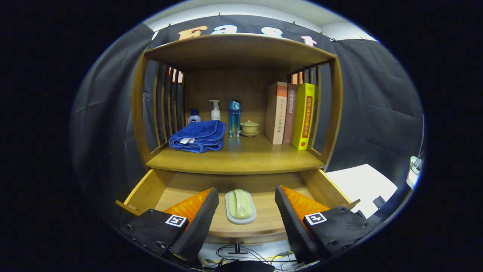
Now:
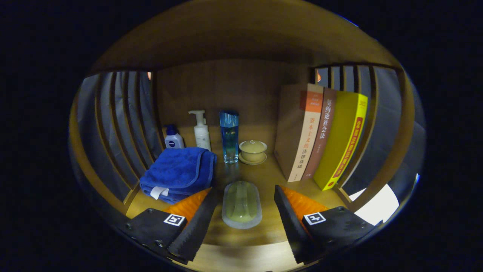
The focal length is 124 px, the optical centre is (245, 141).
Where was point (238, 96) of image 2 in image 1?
[241, 93]
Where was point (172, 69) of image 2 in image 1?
[198, 73]
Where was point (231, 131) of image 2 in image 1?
[236, 112]
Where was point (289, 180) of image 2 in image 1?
[274, 143]
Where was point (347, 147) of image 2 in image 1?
[304, 114]
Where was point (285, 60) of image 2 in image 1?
[271, 70]
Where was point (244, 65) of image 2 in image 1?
[245, 74]
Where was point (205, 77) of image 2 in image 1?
[220, 80]
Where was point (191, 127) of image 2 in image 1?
[209, 111]
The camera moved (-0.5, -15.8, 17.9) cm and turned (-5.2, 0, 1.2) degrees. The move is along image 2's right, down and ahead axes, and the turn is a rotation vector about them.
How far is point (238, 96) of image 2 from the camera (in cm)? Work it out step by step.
Match in image 1: (241, 93)
Lens distortion: too large to triangulate
Estimated depth ≈ 35.2 cm
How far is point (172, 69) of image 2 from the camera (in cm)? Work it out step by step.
Match in image 1: (198, 73)
Lens distortion: too large to triangulate
Estimated depth ≈ 28.3 cm
